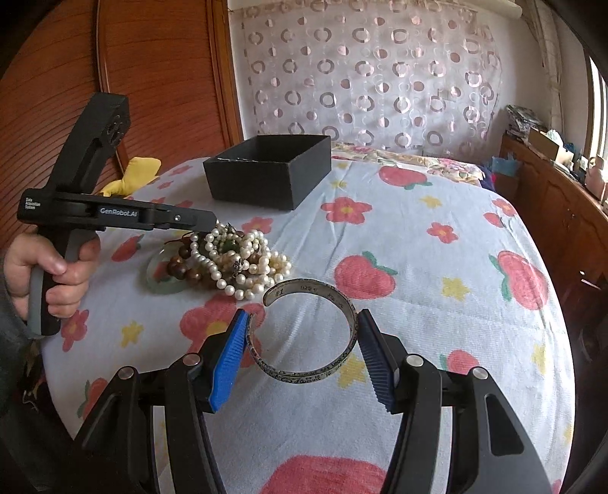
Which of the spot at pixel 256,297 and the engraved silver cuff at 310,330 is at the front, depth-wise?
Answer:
engraved silver cuff at 310,330
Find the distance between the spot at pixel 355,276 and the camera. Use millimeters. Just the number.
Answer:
179
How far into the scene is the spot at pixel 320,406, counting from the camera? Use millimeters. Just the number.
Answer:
109
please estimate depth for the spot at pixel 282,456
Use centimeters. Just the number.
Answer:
8.8
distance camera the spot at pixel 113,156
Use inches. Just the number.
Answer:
25.0
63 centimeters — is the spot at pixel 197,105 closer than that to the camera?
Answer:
no
